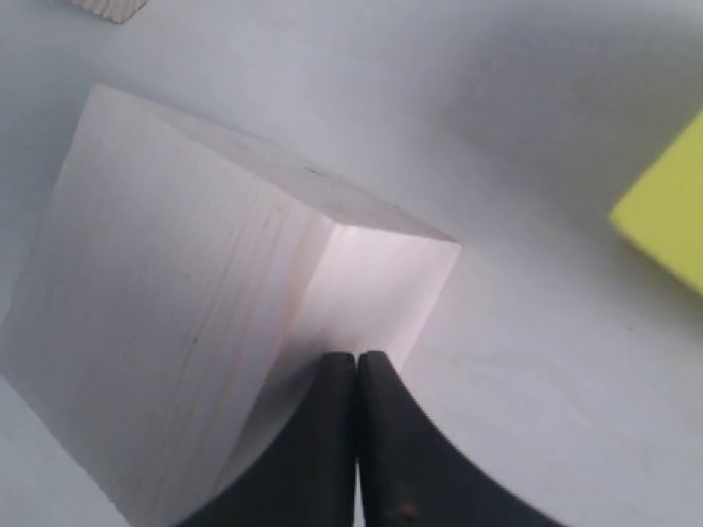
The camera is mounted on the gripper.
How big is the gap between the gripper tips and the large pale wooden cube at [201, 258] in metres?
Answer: 0.045 meters.
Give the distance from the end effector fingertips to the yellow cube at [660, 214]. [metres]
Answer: 0.070 meters.
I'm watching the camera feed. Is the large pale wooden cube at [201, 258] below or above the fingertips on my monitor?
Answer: Above.
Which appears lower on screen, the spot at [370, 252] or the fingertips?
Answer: The fingertips.
